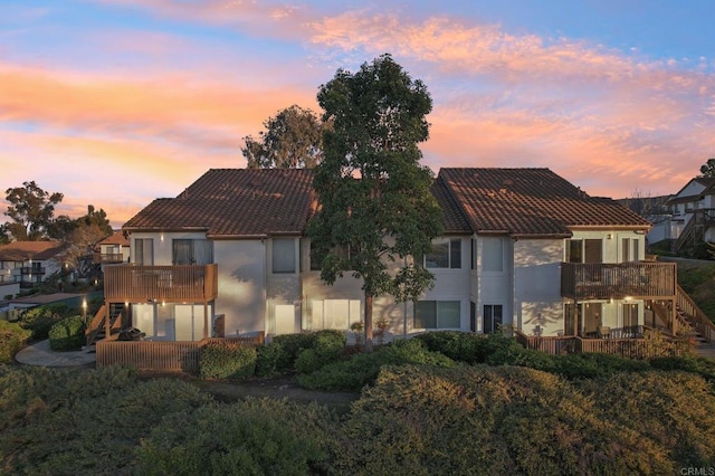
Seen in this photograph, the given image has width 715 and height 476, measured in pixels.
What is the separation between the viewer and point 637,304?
20203 millimetres

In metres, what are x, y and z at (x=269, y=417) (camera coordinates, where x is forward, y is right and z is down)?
(9.76, -1.91, 3.90)

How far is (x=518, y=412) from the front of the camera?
1054 cm

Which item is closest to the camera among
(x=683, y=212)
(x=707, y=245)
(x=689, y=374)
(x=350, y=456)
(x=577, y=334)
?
(x=350, y=456)

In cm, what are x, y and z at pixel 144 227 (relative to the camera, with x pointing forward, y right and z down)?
(1978, -937, -47)

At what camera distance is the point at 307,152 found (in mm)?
40062

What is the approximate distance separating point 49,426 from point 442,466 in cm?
1085

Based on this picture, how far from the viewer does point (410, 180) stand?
15531 mm

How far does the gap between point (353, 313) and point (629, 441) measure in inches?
471

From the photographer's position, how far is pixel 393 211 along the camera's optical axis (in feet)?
51.6

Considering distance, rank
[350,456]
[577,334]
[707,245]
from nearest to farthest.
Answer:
[350,456] → [577,334] → [707,245]

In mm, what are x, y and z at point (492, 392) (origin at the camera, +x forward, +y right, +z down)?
(11039, 3308, 3803)

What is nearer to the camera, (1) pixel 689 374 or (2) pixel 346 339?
(1) pixel 689 374

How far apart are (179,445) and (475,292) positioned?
13.5m

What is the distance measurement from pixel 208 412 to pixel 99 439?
3283 mm

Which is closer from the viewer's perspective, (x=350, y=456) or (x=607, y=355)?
(x=350, y=456)

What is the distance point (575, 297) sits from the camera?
712 inches

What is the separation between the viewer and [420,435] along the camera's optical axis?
388 inches

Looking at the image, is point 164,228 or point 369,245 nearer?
point 369,245

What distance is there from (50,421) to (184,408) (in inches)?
161

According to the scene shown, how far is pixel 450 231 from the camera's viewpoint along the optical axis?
19.5m

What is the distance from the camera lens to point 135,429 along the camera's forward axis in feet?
38.1

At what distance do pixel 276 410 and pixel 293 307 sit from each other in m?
9.01
